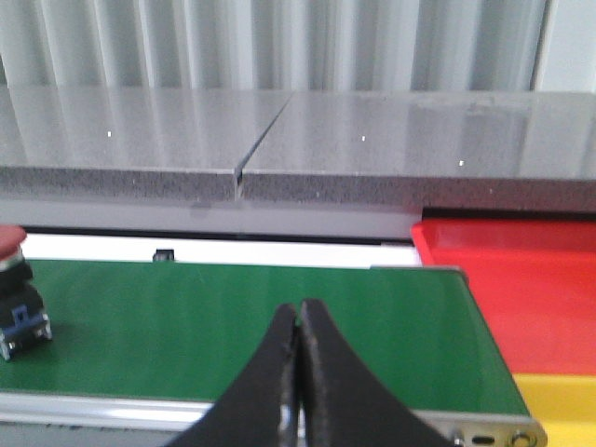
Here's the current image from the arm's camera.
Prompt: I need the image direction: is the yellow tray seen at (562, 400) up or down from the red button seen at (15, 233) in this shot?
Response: Down.

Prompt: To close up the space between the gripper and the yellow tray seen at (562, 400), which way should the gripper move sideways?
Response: Right.

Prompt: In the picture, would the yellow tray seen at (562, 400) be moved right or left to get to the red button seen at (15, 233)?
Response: Left.

